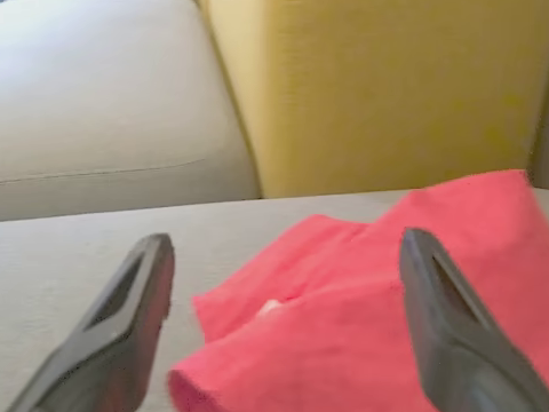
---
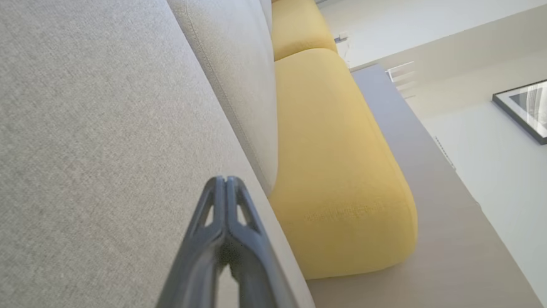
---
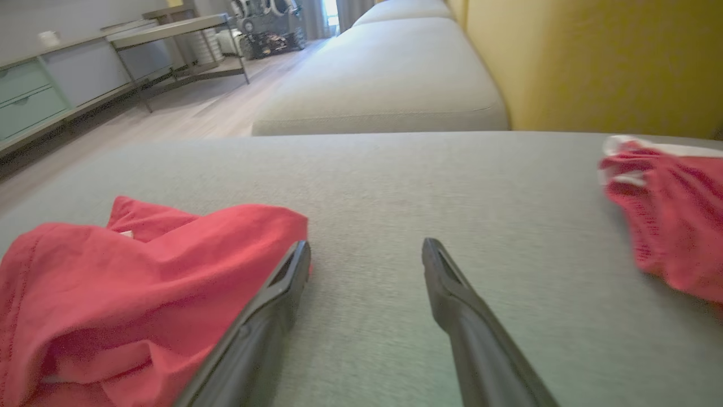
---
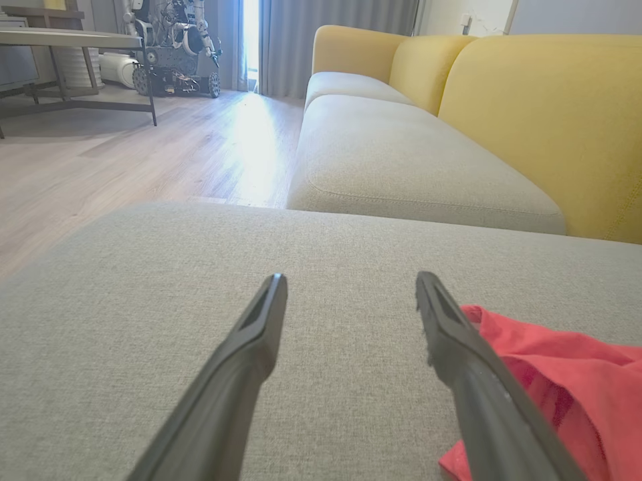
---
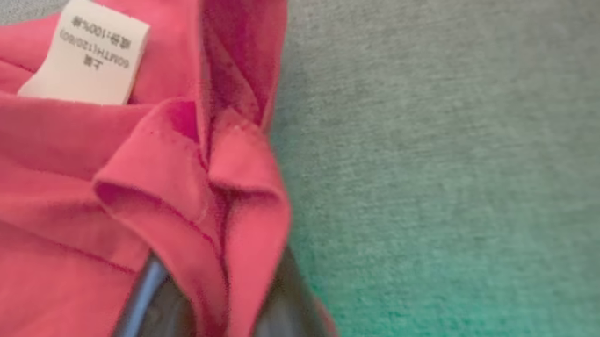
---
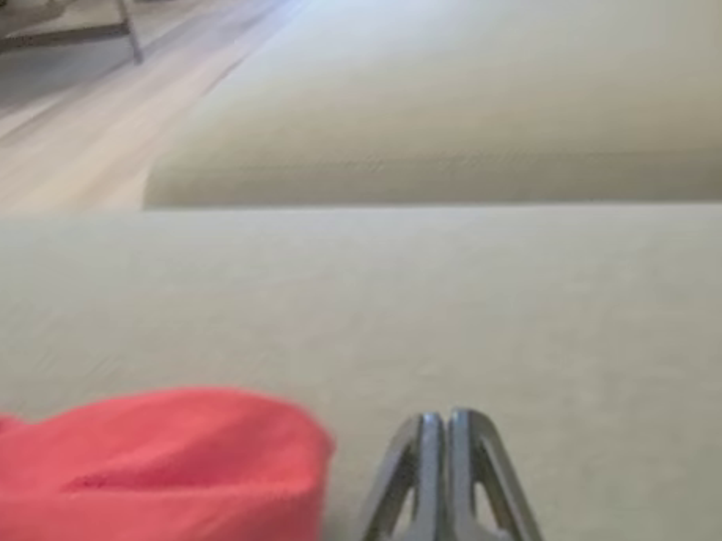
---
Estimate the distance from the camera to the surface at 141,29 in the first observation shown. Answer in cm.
110.4
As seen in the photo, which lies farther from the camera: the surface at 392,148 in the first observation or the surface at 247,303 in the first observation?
surface at 392,148 in the first observation
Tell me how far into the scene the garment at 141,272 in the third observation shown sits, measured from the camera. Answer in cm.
16.5
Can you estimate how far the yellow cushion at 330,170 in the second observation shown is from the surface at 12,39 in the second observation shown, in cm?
84.7
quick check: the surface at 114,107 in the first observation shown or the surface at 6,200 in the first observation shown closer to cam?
surface at 6,200 in the first observation shown
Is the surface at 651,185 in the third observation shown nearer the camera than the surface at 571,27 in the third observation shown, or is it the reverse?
surface at 651,185 in the third observation shown
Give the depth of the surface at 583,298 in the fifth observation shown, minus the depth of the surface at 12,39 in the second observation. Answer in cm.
-4.7
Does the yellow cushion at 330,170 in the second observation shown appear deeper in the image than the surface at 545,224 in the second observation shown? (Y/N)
N
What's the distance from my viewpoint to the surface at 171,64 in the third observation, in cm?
231.5
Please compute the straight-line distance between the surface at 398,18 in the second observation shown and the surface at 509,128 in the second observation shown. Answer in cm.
115.3
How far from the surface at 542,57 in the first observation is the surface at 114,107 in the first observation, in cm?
50.0
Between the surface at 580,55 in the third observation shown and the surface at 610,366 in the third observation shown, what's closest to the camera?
surface at 610,366 in the third observation shown
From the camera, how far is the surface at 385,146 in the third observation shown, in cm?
35.2
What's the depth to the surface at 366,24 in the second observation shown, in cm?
246.6
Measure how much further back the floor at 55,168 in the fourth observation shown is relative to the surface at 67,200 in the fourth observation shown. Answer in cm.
21.6
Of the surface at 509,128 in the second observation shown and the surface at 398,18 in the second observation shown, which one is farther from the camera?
surface at 398,18 in the second observation shown
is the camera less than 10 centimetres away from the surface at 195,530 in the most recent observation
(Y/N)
N
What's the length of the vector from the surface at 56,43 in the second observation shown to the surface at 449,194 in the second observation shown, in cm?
120.5
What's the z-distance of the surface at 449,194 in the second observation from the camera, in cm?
111.6
